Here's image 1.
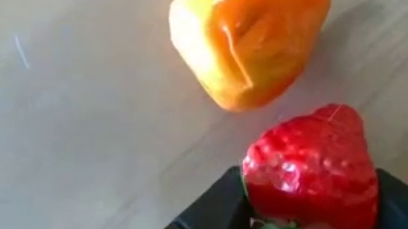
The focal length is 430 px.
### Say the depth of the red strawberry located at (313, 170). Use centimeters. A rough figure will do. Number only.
8

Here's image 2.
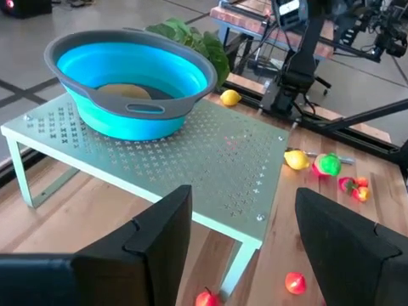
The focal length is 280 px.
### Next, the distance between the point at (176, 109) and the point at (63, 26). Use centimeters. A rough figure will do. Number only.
341

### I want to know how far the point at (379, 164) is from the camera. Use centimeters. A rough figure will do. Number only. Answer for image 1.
11

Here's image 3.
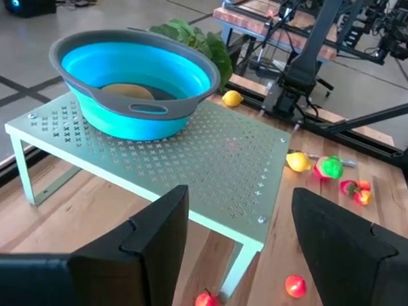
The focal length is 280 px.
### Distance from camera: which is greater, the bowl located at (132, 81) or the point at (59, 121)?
bowl located at (132, 81)

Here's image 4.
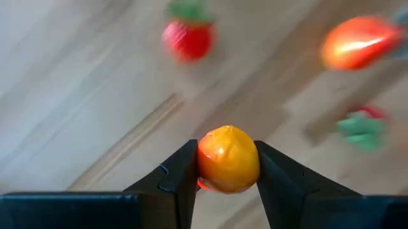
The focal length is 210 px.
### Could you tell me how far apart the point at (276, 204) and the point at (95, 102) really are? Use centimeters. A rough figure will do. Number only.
11

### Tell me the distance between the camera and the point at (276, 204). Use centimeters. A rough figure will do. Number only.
8

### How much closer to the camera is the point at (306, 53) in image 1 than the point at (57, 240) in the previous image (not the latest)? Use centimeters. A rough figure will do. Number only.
30

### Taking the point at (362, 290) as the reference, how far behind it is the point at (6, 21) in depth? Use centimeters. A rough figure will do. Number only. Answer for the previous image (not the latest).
274

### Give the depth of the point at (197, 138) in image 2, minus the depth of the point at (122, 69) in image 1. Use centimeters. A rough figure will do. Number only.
27

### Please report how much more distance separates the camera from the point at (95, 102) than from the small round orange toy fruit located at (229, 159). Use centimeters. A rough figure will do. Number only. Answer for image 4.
3

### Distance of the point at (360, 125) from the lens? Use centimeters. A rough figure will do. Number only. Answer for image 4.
14

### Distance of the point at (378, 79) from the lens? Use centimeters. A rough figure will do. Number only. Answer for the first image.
11

